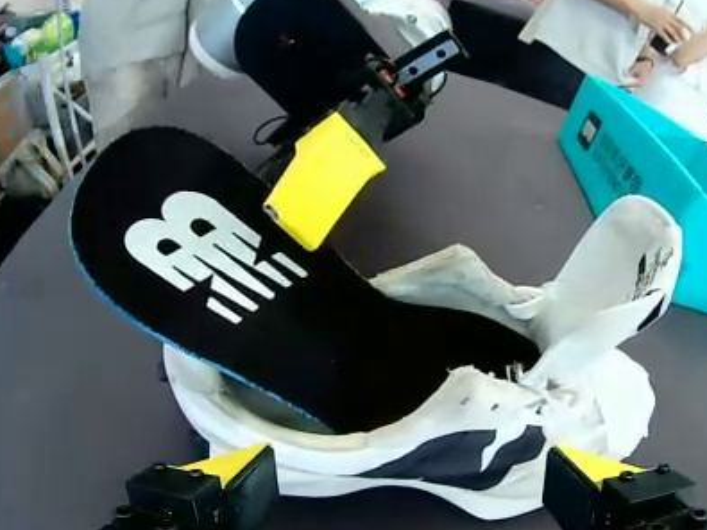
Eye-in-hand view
[request] Taking depth into account, what's the distance between the shoe at (496, 446) and point (419, 418) (inches)?
[reply] 2.1 inches
[request] How far into the scene is the shoe at (496, 446), counting from the camera (inches)?
[reply] 5.6 inches, roughly.
[request] Range to point (584, 407) (inches)?
[reply] The camera is 5.8 inches from point (584, 407).
[request] What depth would a depth sensor at the camera report for point (135, 384) (inches)?
[reply] Around 8.3 inches.
[request] Determine whether point (292, 240) or point (138, 106) is closer to the camera.
[reply] Going with point (292, 240).
[request] Camera-to-point (110, 428) range (inches)?
[reply] Approximately 7.3 inches.
[request] Please identify which of point (419, 418) and point (298, 119) is nearest the camera.
[reply] Point (419, 418) is closest.
